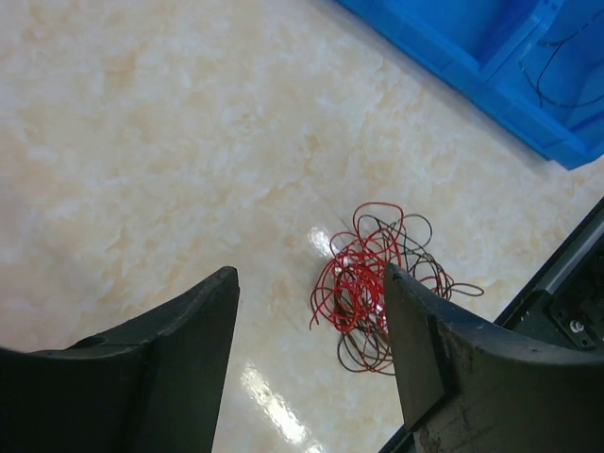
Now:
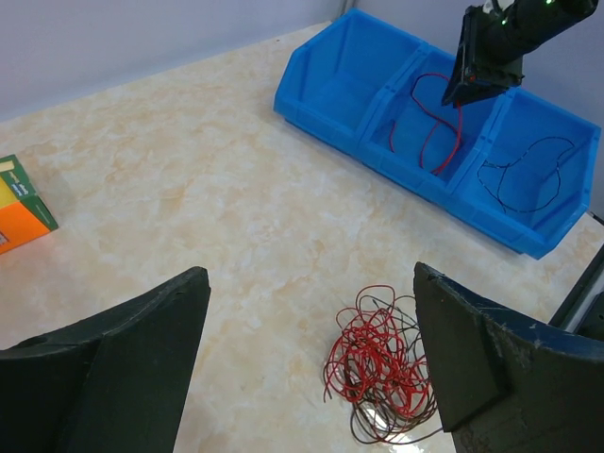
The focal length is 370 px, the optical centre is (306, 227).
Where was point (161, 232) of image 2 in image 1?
[109, 119]
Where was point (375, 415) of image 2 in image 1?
[365, 343]
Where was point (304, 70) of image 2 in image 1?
out of view
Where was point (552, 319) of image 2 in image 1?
[568, 238]
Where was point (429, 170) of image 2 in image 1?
[462, 45]
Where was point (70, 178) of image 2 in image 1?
out of view
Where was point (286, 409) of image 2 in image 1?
[268, 335]
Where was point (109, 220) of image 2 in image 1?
[34, 99]
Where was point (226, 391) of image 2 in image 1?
hidden
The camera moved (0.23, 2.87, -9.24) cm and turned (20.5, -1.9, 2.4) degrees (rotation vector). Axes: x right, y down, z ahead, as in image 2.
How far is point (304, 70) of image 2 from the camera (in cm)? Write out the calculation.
In image 1: out of view, so can't triangulate
Depth by eye ≈ 59.0 cm
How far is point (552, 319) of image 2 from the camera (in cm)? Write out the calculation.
In image 1: (568, 238)
Lens distortion: small
Corrected for the turn = (568, 238) rotated by (-20.5, 1.9, -2.4) degrees = (611, 367)
Disparity in x = 611 - 552 = 59 px
Pixels from centre = 611 - 306 = 305 px
Depth = (focal length · move right - pixels from centre · move ahead) / disparity = (370 · 0.23 - 305 · (-9.24)) / 59 = (85.1 - (-2818.2)) / 59 = 2903.3 / 59 = 49.2 cm
